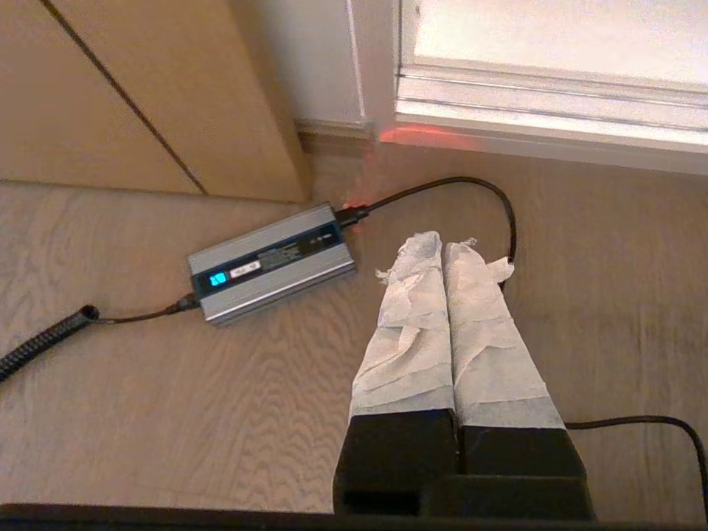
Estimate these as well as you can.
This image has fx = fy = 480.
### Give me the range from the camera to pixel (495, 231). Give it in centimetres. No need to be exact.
77

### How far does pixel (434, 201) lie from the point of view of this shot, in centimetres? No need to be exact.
79

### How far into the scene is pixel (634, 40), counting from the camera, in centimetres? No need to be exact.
76

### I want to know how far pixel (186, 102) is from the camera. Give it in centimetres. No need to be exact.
56

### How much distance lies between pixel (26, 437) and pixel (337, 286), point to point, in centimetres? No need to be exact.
50

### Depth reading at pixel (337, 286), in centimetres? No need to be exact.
76

